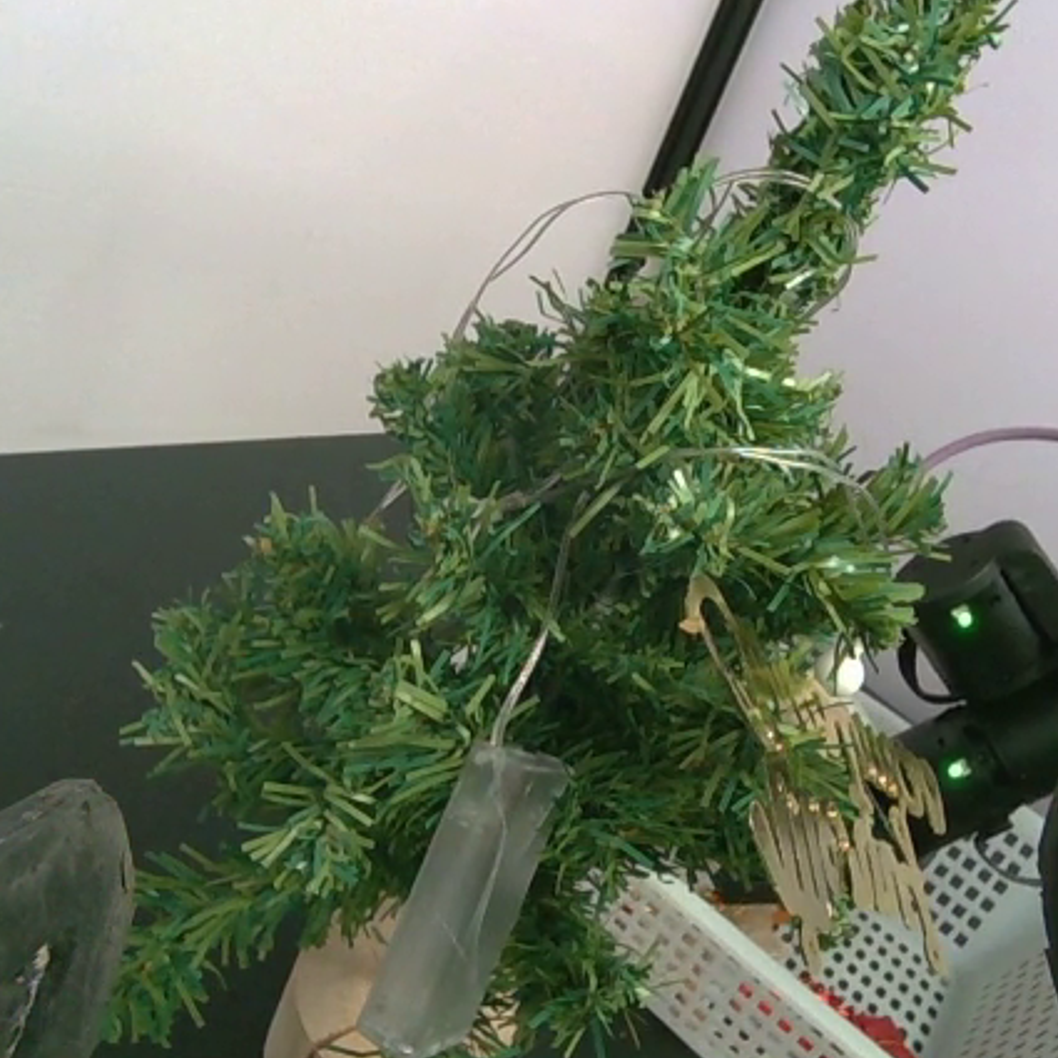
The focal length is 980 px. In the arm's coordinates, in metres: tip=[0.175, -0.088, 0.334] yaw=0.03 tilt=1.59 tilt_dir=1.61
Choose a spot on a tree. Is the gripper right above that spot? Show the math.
Tree: at (631, 618)
Going straight down, the gripper lands: below the image
Error right in the image: about 0.032 m
Error up in the image: about 0.146 m
Image right, in the arm's axes = (cos(yaw), sin(yaw)) = (cos(0.03), sin(0.03)) = (1.000, 0.030)
Image up, in the arm's axes = (-sin(yaw), cos(yaw)) = (-0.030, 1.000)
Move = error right * image right + error up * image up = 0.032 * (1.000, 0.030) + 0.146 * (-0.030, 1.000) = (0.028, 0.147) m
Goal = tip + move = (0.175, -0.088) + (0.028, 0.147) = (0.203, 0.059) m
Length of the move = sqrt(0.028^2 + 0.147^2) = 0.150 m
Lined up (within 0.02 m)? 0.150 >= 0.02, so no
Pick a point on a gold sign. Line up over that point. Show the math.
Gold sign: at (830, 830)
Going straight down, the gripper lands: below the image
Error right in the image: about 0.082 m
Error up in the image: about 0.095 m
Image right, in the arm's axes = (cos(yaw), sin(yaw)) = (cos(0.03), sin(0.03)) = (1.000, 0.030)
Image up, in the arm's axes = (-sin(yaw), cos(yaw)) = (-0.030, 1.000)
Move = error right * image right + error up * image up = 0.082 * (1.000, 0.030) + 0.095 * (-0.030, 1.000) = (0.079, 0.097) m
Goal = tip + move = (0.175, -0.088) + (0.079, 0.097) = (0.254, 0.009) m
Length of the move = sqrt(0.079^2 + 0.097^2) = 0.125 m
Lined up before the move (within 0.02 m)? 0.125 >= 0.02, so no
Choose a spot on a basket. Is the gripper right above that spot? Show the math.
Basket: at (705, 979)
Going straight down, the gripper lands: below the image
Error right in the image: about 0.158 m
Error up in the image: about 0.235 m
Image right, in the arm's axes = (cos(yaw), sin(yaw)) = (cos(0.03), sin(0.03)) = (1.000, 0.030)
Image up, in the arm's axes = (-sin(yaw), cos(yaw)) = (-0.030, 1.000)
Move = error right * image right + error up * image up = 0.158 * (1.000, 0.030) + 0.235 * (-0.030, 1.000) = (0.151, 0.240) m
Goal = tip + move = (0.175, -0.088) + (0.151, 0.240) = (0.326, 0.152) m
Length of the move = sqrt(0.151^2 + 0.240^2) = 0.284 m
Lined up (within 0.02 m)? 0.284 >= 0.02, so no
